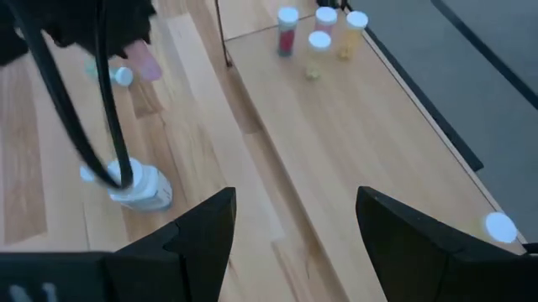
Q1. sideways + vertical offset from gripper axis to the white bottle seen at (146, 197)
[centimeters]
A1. In the gripper's frame, pointing the fingers straight at the white bottle seen at (146, 197) calls for a shift of 14.5 cm to the left and 8.9 cm down.

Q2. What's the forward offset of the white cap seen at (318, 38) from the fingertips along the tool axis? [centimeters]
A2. Only counting the approach direction, the white cap seen at (318, 38) is forward of the fingertip plane by 25.3 cm.

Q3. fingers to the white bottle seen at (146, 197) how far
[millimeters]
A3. From the end effector fingertips to the white bottle seen at (146, 197) it is 230 mm.

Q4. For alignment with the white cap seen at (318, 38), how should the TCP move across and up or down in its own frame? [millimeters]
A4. To line the gripper up with the white cap seen at (318, 38) in its own frame, it should move 41 mm to the right and 69 mm up.

